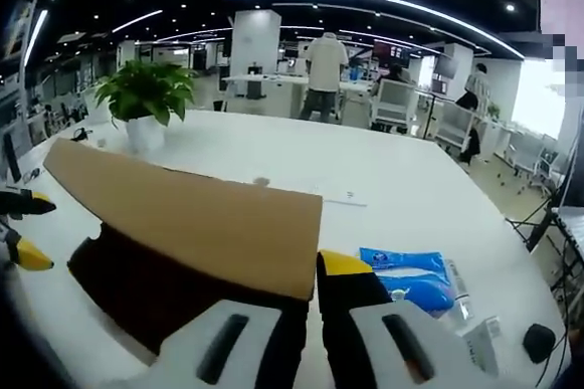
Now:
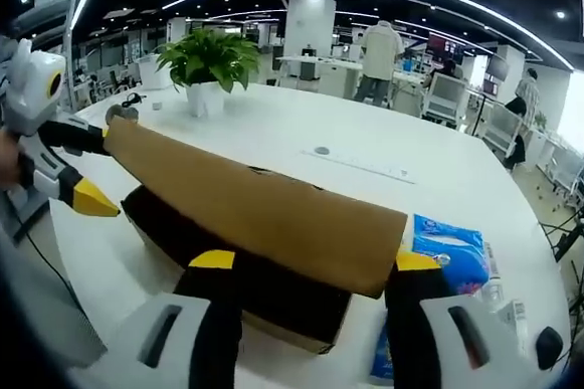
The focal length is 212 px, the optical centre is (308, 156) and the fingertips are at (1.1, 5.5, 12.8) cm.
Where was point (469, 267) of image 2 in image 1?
[430, 298]
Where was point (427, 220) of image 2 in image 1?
[378, 253]
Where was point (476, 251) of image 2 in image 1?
[437, 278]
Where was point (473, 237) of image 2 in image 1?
[432, 262]
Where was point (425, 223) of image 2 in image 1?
[375, 257]
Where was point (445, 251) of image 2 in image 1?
[401, 286]
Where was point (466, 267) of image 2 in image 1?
[426, 299]
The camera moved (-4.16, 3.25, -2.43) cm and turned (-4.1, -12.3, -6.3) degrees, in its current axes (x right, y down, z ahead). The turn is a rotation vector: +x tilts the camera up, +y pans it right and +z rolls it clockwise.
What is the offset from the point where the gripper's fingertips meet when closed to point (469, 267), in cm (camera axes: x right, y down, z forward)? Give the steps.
Match in image 1: (430, 298)
Lens distortion: too large to triangulate
Estimated depth ≈ 18.5 cm
Right of the camera ≈ 20.9 cm
Down from the camera ≈ 14.5 cm
From the fingertips = (right, down, depth) - fingertips = (20.9, 14.5, 18.5) - (1.1, 5.5, 12.8) = (19.8, 9.0, 5.7) cm
Between the fingers? no
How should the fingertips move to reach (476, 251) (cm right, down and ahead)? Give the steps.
Match in image 1: (437, 278)
Lens distortion: too large to triangulate
Estimated depth ≈ 20.1 cm
Right of the camera ≈ 23.4 cm
Down from the camera ≈ 13.3 cm
From the fingertips = (right, down, depth) - fingertips = (23.4, 13.3, 20.1) - (1.1, 5.5, 12.8) = (22.3, 7.8, 7.3) cm
Between the fingers? no
